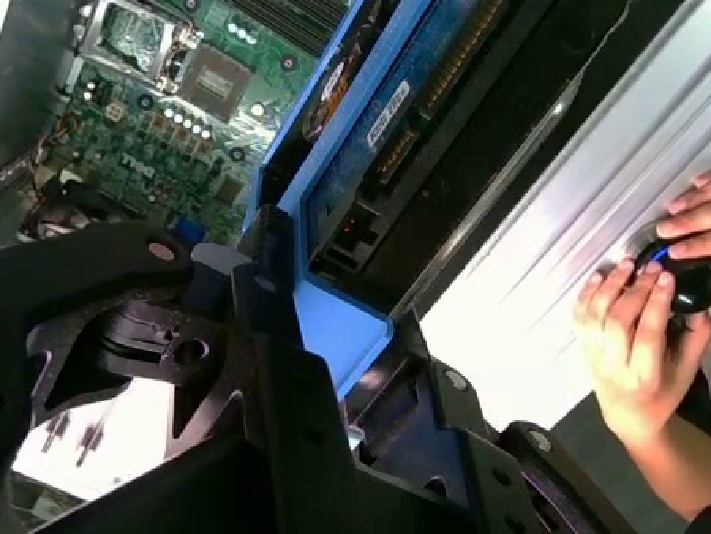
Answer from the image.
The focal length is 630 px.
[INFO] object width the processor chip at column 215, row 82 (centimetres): 4
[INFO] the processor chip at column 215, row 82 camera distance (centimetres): 44
